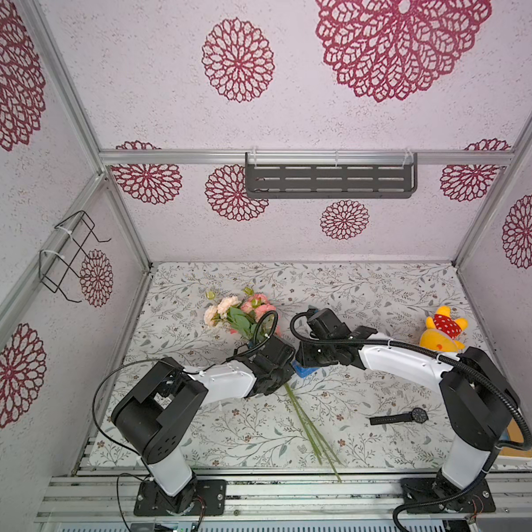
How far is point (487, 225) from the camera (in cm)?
111.3
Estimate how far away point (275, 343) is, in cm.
74.7
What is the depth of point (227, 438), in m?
0.842
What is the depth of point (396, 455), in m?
0.818
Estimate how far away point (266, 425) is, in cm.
86.3
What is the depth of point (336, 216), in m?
1.140
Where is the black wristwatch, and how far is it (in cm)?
(419, 415), 87.3 cm
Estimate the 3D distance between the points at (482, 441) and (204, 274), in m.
0.977
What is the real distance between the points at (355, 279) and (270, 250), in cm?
33.5
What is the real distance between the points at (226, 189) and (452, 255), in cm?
86.8
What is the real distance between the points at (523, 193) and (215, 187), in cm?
91.1
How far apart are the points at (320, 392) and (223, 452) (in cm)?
29.5
